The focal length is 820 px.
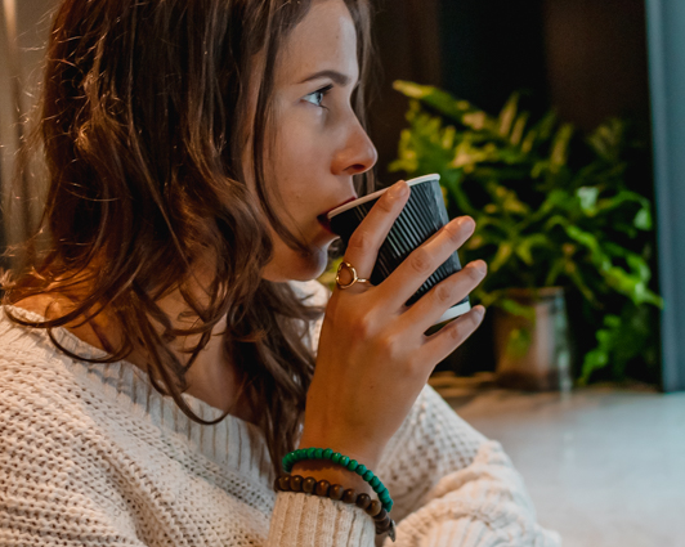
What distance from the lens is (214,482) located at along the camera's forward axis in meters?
0.76

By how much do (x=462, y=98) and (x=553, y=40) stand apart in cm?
27

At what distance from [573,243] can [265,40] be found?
1.27m

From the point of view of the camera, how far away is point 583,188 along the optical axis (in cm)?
183

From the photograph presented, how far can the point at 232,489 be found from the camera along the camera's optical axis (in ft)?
2.53

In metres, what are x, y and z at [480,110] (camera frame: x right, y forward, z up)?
(0.36, 2.13, 0.43)

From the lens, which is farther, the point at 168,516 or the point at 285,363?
the point at 285,363

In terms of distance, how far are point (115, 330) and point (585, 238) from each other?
1.23m

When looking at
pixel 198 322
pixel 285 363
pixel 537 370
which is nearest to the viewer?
pixel 198 322

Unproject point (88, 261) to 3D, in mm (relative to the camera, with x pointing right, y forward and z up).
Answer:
(-219, 721, 10)

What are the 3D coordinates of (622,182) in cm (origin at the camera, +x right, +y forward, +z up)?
(64, 184, 21)

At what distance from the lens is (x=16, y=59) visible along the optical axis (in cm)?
155

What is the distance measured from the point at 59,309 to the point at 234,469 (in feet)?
0.72

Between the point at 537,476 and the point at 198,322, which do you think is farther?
the point at 537,476

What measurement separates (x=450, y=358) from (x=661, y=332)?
1.74 feet

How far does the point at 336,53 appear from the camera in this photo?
2.45 ft

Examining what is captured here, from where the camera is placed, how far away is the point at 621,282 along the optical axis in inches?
67.0

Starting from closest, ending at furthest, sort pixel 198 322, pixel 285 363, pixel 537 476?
pixel 198 322 < pixel 285 363 < pixel 537 476

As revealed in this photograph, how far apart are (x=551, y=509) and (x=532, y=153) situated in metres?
1.09

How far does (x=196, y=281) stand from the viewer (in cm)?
75

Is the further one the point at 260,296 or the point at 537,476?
the point at 537,476

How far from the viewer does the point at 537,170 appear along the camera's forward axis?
6.23ft

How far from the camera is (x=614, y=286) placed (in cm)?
173
